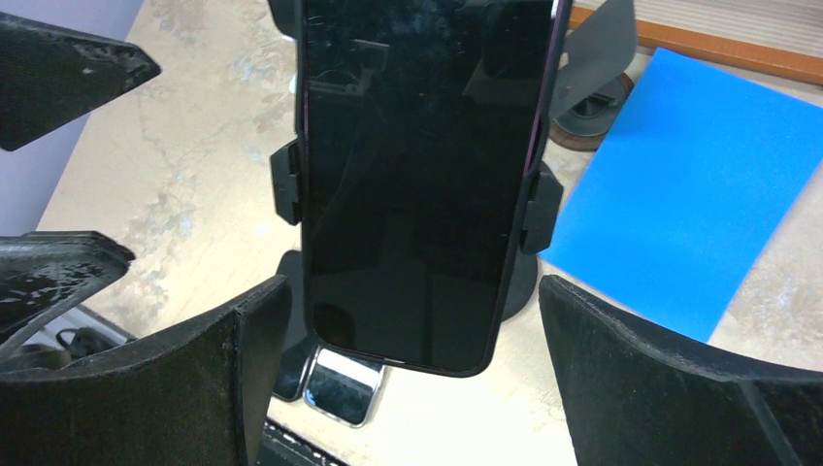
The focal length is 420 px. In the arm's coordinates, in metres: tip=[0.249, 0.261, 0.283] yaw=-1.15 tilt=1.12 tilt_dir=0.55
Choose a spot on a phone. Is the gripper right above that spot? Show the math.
Phone: pixel (427, 73)
Where the gripper would land: (414, 283)
Error right in the picture ≈ 0.015 m
Error up in the picture ≈ 0.053 m
Picture right, in the arm's axes = (cos(yaw), sin(yaw)) = (cos(-1.15), sin(-1.15)) = (0.408, -0.913)
Picture up, in the arm's axes = (-sin(yaw), cos(yaw)) = (0.913, 0.408)
Move = error right × picture right + error up × picture up = 0.015 × (0.408, -0.913) + 0.053 × (0.913, 0.408) = (0.055, 0.008) m
Target = tip + move = (0.249, 0.261) + (0.055, 0.008) = (0.304, 0.269) m
Distance to move = √(0.055² + 0.008²) = 0.056 m
Lined up (within 0.02 m)? 0.056 ≥ 0.02, so no
